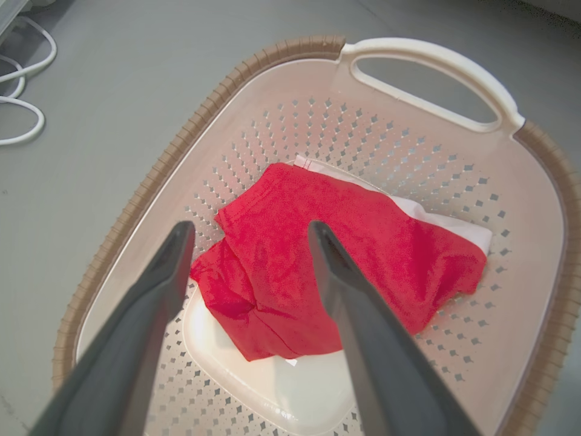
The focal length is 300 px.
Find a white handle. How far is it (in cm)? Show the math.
Location: (414, 50)
Edge pixels: (354, 44), (523, 116)
Size in the image = sqrt((523 - 354)^2 + (116 - 44)^2) = 184 px
Real size ≈ 10.6 cm
Distance = focal length * real size / size in the image = 300 * 10.6 / 184 = 17.3 cm
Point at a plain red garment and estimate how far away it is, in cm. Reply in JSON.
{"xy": [420, 262], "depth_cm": 23.0}
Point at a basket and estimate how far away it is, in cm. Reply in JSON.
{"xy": [487, 173], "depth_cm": 19.8}
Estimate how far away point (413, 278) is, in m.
0.230
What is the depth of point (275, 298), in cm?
25.1
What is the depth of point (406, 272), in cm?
23.2
